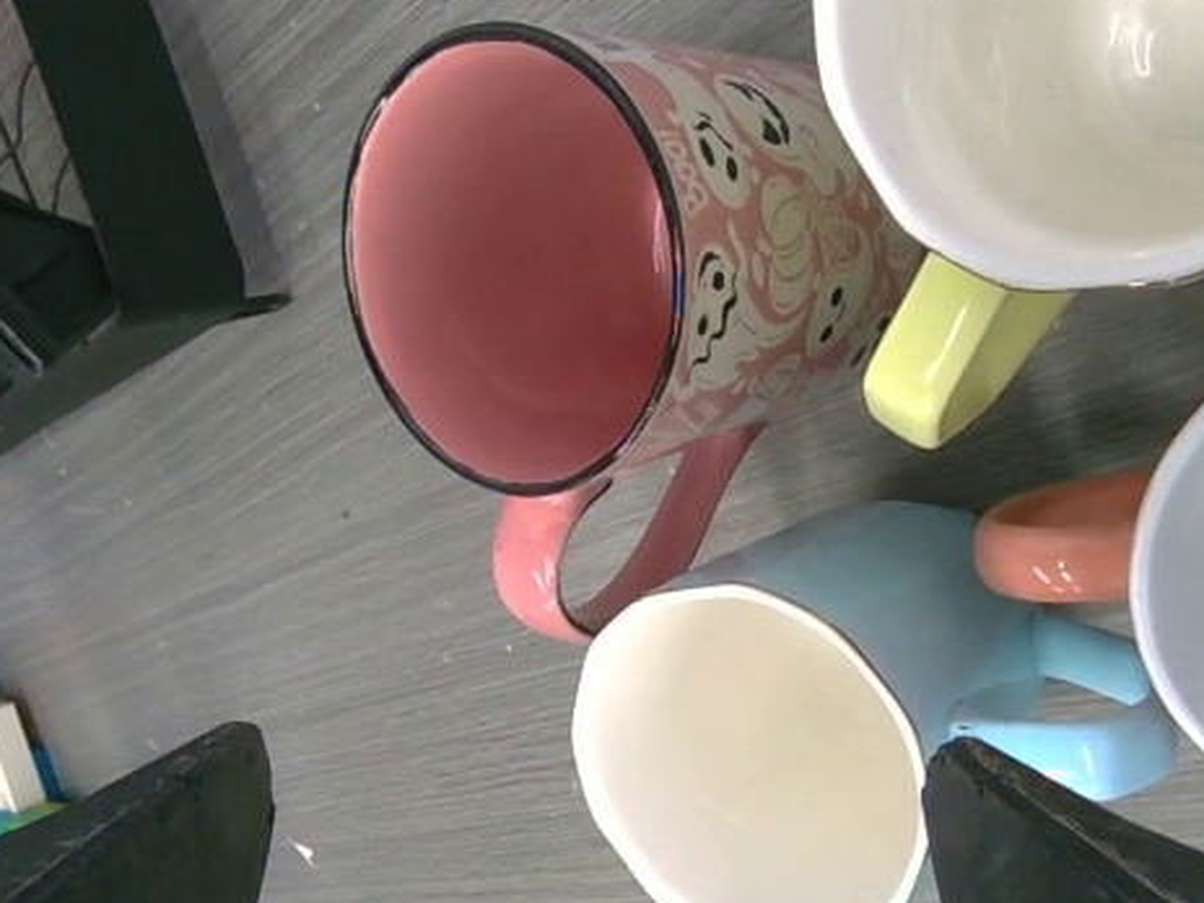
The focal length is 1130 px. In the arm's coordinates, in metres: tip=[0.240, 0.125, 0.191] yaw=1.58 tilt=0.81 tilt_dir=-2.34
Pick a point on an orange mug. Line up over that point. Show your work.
Orange mug: at (1054, 538)
Going straight down, the gripper lands at: (854, 600)
Offset right in the picture ≈ 0.028 m
Offset up in the picture ≈ 0.012 m
Picture right, in the arm's axes = (cos(yaw), sin(yaw)) = (cos(1.58), sin(1.58)) = (-0.009, 1.000)
Picture up, in the arm's axes = (-sin(yaw), cos(yaw)) = (-1.000, -0.009)
Move = offset right · picture right + offset up · picture up = 0.028 · (-0.009, 1.000) + 0.012 · (-1.000, -0.009) = (-0.012, 0.028) m
New position = tip + move = (0.240, 0.125) + (-0.012, 0.028) = (0.228, 0.153) m
Length of the move = √((-0.012)² + 0.028²) = 0.030 m
Lined up before the move (within 0.02 m)? 0.030 ≥ 0.02, so no
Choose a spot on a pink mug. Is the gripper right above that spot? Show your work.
Pink mug: at (634, 255)
Going straight down, the gripper lands at: (854, 600)
Offset right in the picture ≈ -0.099 m
Offset up in the picture ≈ 0.058 m
Picture right, in the arm's axes = (cos(yaw), sin(yaw)) = (cos(1.58), sin(1.58)) = (-0.009, 1.000)
Picture up, in the arm's axes = (-sin(yaw), cos(yaw)) = (-1.000, -0.009)
Move = offset right · picture right + offset up · picture up = -0.099 · (-0.009, 1.000) + 0.058 · (-1.000, -0.009) = (-0.057, -0.100) m
New position = tip + move = (0.240, 0.125) + (-0.057, -0.100) = (0.183, 0.025) m
Length of the move = √((-0.057)² + (-0.100)²) = 0.115 m
Lined up (within 0.02 m)? 0.115 ≥ 0.02, so no
